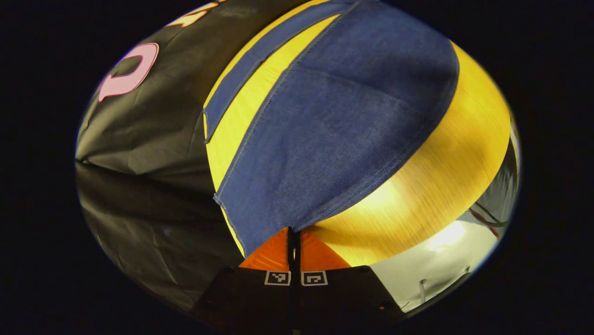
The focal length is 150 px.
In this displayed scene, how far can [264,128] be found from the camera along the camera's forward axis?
22.3 cm

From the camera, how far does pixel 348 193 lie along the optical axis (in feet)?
0.422

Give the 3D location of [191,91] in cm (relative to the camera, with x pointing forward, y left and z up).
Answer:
(46.7, 47.4, 38.9)

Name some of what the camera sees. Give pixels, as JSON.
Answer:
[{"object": "pale floor", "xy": [437, 270]}, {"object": "yellow wooden table", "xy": [441, 158]}]

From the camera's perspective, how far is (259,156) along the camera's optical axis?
0.222 meters

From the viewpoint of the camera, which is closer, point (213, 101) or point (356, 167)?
point (356, 167)

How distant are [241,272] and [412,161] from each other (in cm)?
15.1

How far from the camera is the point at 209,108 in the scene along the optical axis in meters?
0.447

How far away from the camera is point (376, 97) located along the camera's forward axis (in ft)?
0.368

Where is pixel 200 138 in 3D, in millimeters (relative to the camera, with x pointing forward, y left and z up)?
(623, 477, 163)

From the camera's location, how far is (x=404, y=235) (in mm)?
93

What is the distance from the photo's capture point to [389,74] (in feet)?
0.324

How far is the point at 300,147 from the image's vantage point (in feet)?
0.564

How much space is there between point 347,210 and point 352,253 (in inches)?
2.08

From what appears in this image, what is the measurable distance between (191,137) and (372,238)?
0.805 meters

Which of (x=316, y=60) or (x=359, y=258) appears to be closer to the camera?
(x=359, y=258)

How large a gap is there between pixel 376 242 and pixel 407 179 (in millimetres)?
70
